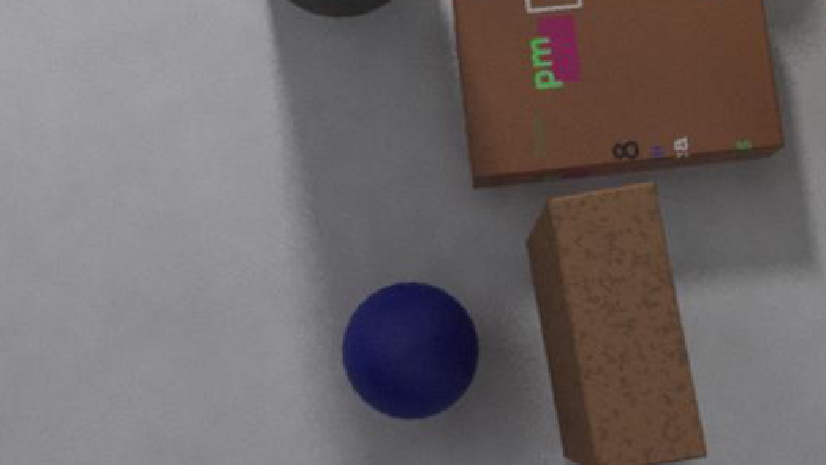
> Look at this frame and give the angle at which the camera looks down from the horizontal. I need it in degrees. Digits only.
83
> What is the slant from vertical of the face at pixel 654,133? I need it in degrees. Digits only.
90
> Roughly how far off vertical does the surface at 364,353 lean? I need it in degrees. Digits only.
49
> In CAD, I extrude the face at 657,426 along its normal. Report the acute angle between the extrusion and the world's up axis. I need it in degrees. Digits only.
0
